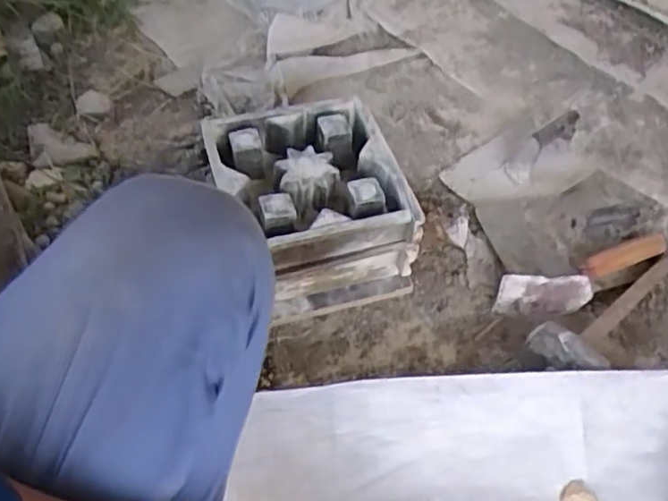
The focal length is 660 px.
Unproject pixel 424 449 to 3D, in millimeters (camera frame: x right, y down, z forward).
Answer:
(100, 222, 738)

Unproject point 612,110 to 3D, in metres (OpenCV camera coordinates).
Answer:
(0.489, -0.247, 1.187)

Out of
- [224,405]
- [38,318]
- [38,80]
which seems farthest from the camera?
[38,80]

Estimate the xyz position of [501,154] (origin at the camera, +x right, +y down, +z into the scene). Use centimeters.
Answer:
(25.9, -14.9, 103.6)

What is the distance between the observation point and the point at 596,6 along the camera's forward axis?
1414 mm

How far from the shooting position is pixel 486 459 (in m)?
0.749

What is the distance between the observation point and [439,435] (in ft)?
2.441

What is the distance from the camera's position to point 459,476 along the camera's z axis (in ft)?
2.434

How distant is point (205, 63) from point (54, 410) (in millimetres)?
898

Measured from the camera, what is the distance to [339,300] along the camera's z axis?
2.787 feet

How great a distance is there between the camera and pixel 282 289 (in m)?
0.825

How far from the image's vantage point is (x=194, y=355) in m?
0.363

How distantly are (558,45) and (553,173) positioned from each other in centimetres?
38.2

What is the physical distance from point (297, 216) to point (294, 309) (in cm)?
12.2

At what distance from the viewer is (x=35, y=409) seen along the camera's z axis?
34.9 centimetres

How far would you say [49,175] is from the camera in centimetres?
94.0

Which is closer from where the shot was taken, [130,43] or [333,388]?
[333,388]

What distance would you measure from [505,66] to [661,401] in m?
0.700

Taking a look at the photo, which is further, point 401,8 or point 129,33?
point 401,8

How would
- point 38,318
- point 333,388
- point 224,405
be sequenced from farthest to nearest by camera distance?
1. point 333,388
2. point 224,405
3. point 38,318

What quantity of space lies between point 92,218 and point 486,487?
560 millimetres

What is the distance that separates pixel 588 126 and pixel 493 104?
16.3 cm
